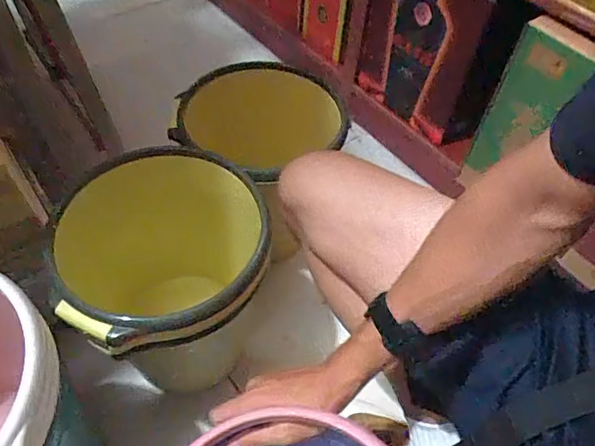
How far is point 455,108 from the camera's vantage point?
0.964 meters

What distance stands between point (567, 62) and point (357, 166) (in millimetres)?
359

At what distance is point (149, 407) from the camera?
2.444 ft

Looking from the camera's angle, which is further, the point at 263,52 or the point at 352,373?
the point at 263,52

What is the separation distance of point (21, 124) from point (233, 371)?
589 millimetres

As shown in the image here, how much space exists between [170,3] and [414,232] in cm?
114.2

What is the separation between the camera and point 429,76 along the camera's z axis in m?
0.930

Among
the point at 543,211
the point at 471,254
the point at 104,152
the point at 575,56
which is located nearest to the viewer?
the point at 543,211

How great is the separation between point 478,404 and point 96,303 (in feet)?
2.008

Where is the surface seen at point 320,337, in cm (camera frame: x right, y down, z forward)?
(3.9, 19.8, 85.7)

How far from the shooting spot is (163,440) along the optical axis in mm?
746

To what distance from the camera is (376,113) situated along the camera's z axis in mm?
1068

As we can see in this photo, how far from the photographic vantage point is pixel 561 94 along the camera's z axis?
0.743 meters

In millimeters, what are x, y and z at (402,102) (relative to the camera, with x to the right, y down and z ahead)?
(218, -251, 1038)

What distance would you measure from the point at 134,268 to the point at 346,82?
0.610m

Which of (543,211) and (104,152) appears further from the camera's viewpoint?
(104,152)

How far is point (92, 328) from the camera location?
1.676 feet

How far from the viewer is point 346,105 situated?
1.045 m

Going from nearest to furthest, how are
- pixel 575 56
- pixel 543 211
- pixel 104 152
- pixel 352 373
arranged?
pixel 543 211 < pixel 352 373 < pixel 575 56 < pixel 104 152

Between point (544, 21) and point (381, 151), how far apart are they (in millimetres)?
479

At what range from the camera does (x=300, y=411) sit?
0.450 m

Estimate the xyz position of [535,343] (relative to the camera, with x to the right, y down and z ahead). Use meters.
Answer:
(0.210, 0.107, 0.447)
